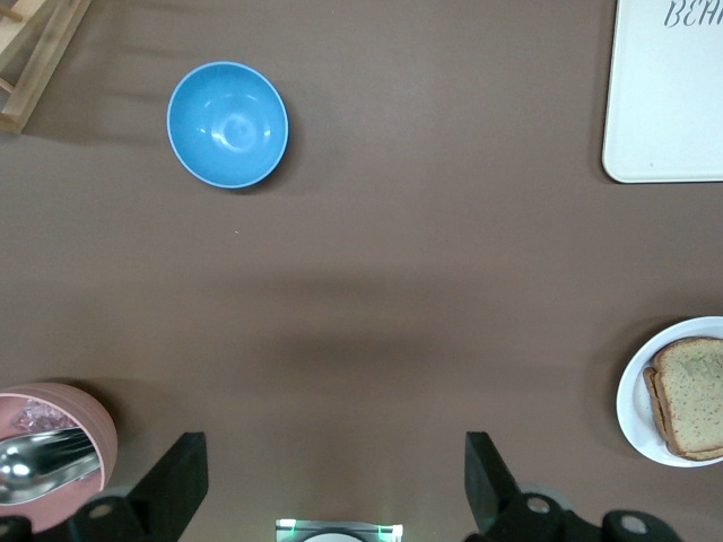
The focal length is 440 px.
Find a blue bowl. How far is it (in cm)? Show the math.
Position in the image: (227, 113)
Edges: (227, 62), (227, 188)
Size in the image = 188 - 62 = 126 px
Real size ~ 13.8 cm
Distance = focal length * real size / size in the image = 440 * 13.8 / 126 = 48.2 cm
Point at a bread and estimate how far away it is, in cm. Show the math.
Position in the image: (684, 378)
Edges: (682, 340), (682, 456)
Size in the image = 456 - 340 = 116 px
Real size ~ 15.1 cm
Distance = focal length * real size / size in the image = 440 * 15.1 / 116 = 57.3 cm
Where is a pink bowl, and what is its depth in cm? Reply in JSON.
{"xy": [49, 510], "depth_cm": 59.3}
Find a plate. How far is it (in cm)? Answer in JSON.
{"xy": [636, 418], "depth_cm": 60.2}
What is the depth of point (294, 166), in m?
0.547
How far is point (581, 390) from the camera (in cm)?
61.7
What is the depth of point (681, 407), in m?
0.564
